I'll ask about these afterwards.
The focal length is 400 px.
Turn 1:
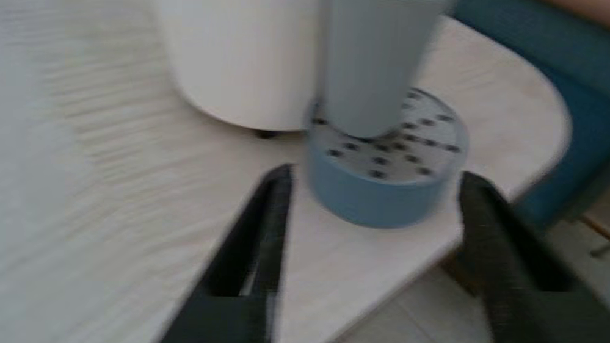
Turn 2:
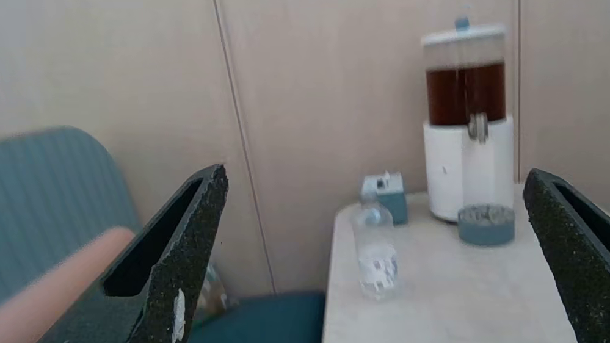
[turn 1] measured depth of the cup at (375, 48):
233 millimetres.
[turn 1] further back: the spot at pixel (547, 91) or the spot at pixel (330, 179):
The spot at pixel (547, 91).
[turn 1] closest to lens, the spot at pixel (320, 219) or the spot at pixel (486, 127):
The spot at pixel (320, 219).
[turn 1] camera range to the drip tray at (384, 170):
278 millimetres.
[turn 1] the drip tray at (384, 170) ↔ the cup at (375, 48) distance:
85 millimetres.
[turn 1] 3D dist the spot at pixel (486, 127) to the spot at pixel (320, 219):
208 millimetres.
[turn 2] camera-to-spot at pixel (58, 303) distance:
829 millimetres.
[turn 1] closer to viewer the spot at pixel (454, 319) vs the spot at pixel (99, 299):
The spot at pixel (99, 299).
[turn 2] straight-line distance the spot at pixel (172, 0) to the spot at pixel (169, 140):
384 millimetres.
